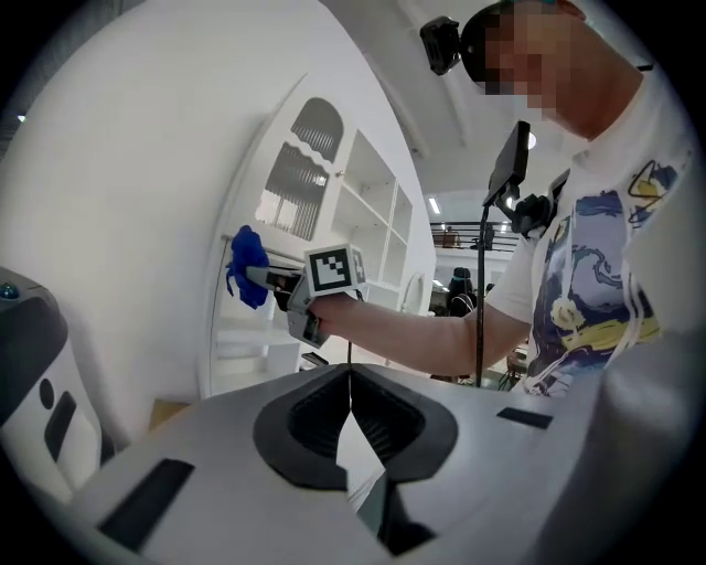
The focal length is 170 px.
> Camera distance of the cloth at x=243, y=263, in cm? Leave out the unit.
24.6
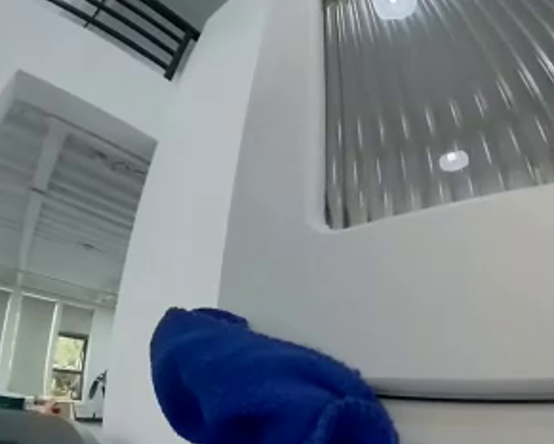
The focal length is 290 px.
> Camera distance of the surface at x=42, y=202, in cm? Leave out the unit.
225.4
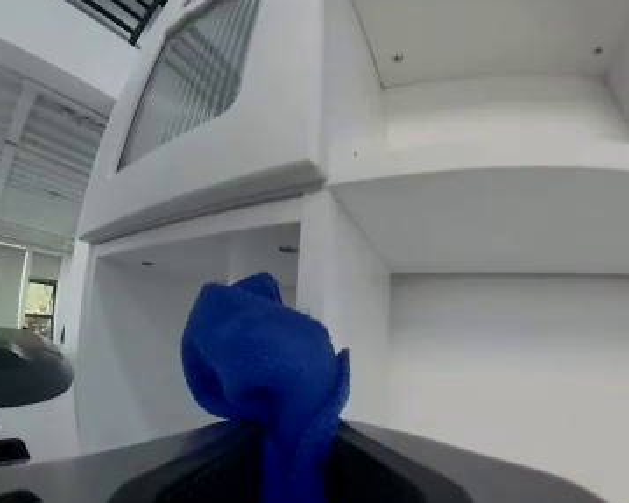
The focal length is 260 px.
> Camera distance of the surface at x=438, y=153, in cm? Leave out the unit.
11.5
